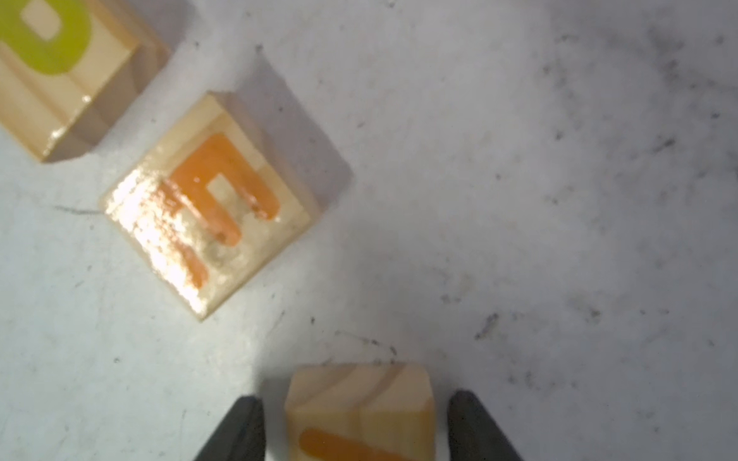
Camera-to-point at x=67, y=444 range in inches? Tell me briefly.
Maybe 4.2 inches.

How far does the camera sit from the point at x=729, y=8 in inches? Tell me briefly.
3.3 inches from the camera.

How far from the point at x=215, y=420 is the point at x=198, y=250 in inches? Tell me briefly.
Somewhere around 1.8 inches.

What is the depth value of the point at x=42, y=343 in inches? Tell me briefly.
It's roughly 4.0 inches from the lens.

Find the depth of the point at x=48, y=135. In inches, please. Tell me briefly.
Roughly 2.9 inches.

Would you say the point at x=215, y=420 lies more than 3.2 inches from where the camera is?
Yep.

